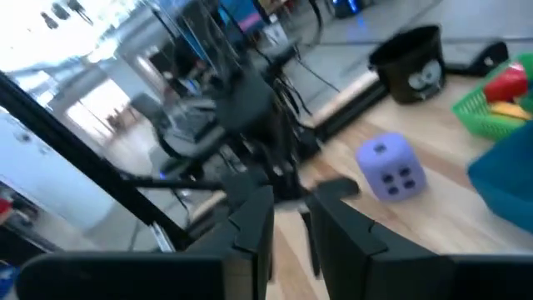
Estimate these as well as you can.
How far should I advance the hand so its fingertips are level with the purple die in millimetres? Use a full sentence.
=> In the pointing direction, the distance still to close between the jaws and the purple die is 265 mm.
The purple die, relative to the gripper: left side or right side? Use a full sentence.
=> In the photo, the purple die is found to the right of the gripper.
